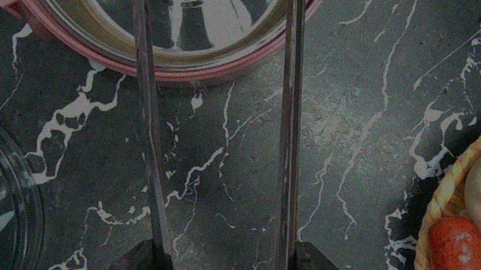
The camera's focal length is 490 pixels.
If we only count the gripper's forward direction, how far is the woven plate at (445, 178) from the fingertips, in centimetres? 8.7 cm.
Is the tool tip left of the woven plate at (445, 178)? Yep.
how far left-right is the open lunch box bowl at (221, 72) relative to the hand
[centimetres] 0.2 cm to the left.
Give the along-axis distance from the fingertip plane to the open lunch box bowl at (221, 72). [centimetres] 8.5 cm.
